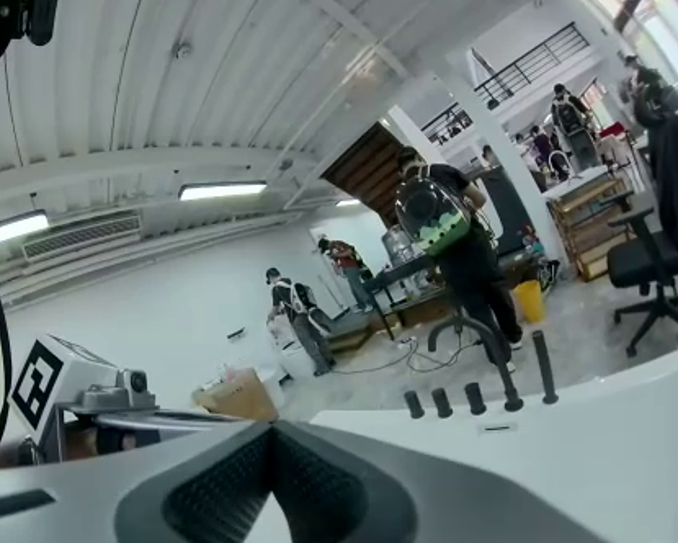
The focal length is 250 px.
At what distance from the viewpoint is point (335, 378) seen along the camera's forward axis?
8.759ft

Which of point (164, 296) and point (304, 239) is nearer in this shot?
point (164, 296)

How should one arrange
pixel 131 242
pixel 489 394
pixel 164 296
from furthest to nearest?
pixel 164 296 > pixel 131 242 > pixel 489 394

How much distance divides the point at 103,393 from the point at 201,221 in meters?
3.583

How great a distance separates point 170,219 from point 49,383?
3.212 m

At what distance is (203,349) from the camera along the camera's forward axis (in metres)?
2.658

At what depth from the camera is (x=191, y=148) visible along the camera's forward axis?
1.869m

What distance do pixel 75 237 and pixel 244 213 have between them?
7.932ft

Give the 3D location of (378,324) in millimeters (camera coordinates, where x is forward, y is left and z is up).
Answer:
(3578, -574, -747)

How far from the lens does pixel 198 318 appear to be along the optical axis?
2768 mm

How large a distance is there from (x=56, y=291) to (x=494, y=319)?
3.909m

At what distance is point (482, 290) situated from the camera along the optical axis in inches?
59.88

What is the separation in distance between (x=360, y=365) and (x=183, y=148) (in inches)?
112.05

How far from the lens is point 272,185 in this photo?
10.689 feet

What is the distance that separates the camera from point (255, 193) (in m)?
3.418

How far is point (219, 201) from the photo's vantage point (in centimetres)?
298.5

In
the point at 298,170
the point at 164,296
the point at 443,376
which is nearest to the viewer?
the point at 443,376

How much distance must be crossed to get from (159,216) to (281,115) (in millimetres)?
1780

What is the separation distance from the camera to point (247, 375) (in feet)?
7.153

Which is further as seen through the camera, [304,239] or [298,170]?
[304,239]

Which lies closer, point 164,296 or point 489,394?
point 489,394

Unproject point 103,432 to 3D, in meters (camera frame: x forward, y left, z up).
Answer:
(0.088, 0.138, -0.099)

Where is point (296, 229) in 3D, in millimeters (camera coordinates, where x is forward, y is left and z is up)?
(4729, 793, 811)
